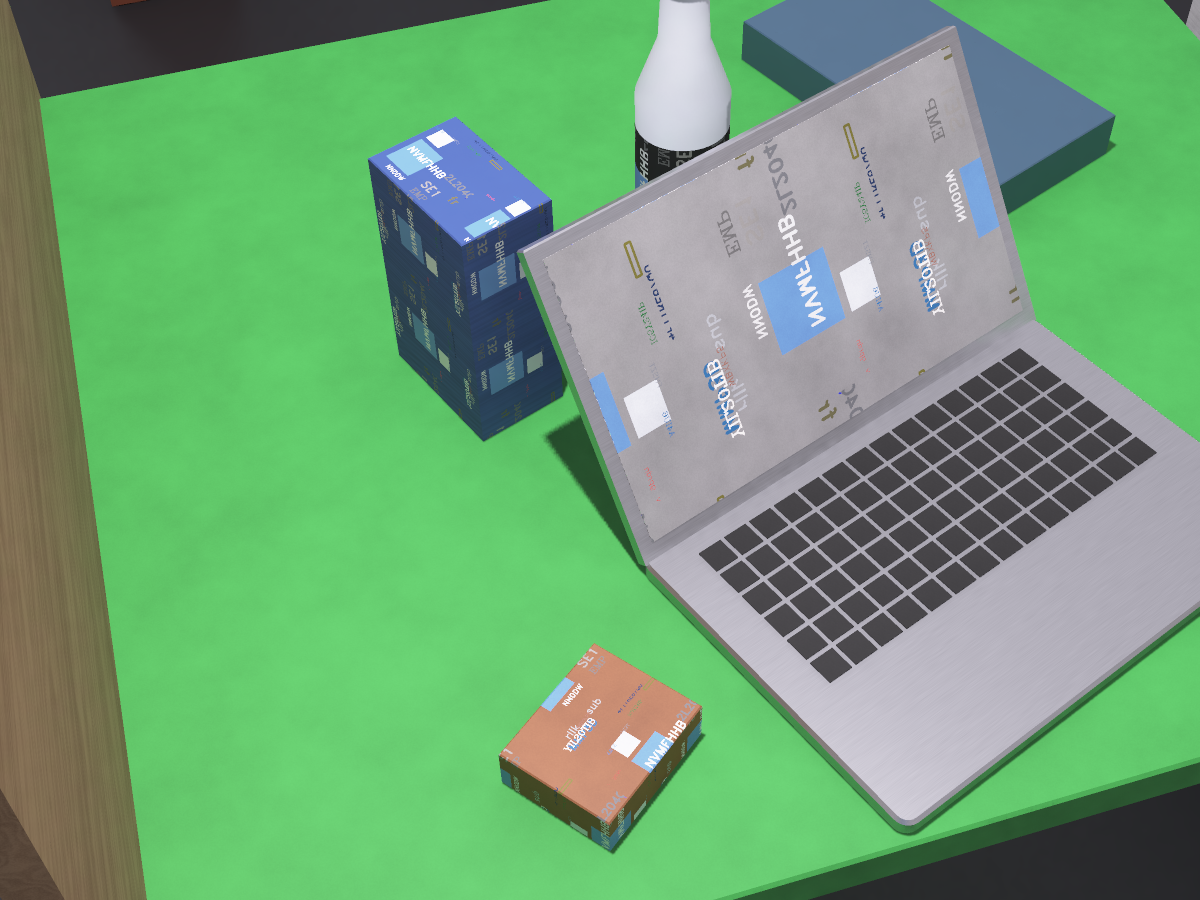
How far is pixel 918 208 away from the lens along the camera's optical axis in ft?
3.358

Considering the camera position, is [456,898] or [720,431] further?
[720,431]

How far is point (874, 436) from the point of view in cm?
102.4

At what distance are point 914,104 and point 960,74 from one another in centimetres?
4.0

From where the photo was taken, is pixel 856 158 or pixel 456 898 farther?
pixel 856 158

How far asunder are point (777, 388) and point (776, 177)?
0.122m

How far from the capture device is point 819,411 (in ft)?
3.313

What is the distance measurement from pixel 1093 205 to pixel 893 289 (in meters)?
0.235

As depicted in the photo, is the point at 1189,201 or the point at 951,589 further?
the point at 1189,201

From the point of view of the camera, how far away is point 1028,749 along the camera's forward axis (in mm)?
895

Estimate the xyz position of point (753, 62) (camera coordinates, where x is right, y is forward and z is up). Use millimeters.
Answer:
(116, 1281, 294)

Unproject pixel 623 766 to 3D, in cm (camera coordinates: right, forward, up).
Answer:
(1.2, 86.0, -16.1)

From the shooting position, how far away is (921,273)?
103.3 cm

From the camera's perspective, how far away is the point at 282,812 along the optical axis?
2.886 ft

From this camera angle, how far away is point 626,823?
2.830 ft

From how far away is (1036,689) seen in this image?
0.905 meters

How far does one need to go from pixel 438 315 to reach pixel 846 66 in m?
0.407
